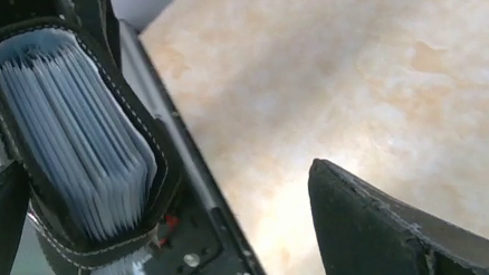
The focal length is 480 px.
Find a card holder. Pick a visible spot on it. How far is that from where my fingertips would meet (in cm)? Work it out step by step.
Where the fingertips would meet: at (169, 169), depth ≈ 14.9 cm
Card holder: at (82, 132), depth ≈ 13.8 cm
Forward = object depth − fingertip depth = 13.8 − 14.9 = -1.1 cm
Right of the fingertips ≈ -2.5 cm
Down from the fingertips ≈ -1.2 cm
Straight-line distance = √(forward² + right² + down²) = √((-1.1)² + (-2.5)² + (-1.2)²) = 3.0 cm
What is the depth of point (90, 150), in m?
0.135
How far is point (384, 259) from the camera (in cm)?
9.5
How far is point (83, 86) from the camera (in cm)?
14.5
